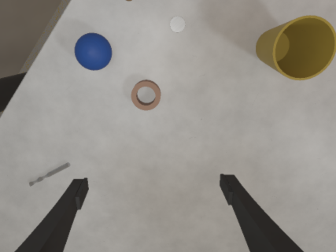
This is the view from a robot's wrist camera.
Q1. What is the up/down distance the TCP must travel in the tool frame to align with the coin? Roughly is fine.
A1. Up by 0.10 meters.

Q2. Must the jaws be moved left so they line up with the roll of tape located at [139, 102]? Yes or no?
A2. Yes.

Q3. Which is the closer one to the gripper tips, the ball or the drill bit?
A3. The ball.

Q4. Along the approach direction, how far must the gripper still advance to reach the cup? Roughly is fine.
A4. 0.26 meters.

Q5. How big a vertical shift, in the gripper's frame, aims the gripper at the cup? Roughly is fine.
A5. Up by 0.07 meters.

Q6. Sideways move to line up with the cup, please. Roughly is fine.
A6. Right by 0.22 meters.

Q7. How far does the coin sit to either side of the jaws? Roughly is fine.
A7. Right by 0.04 meters.

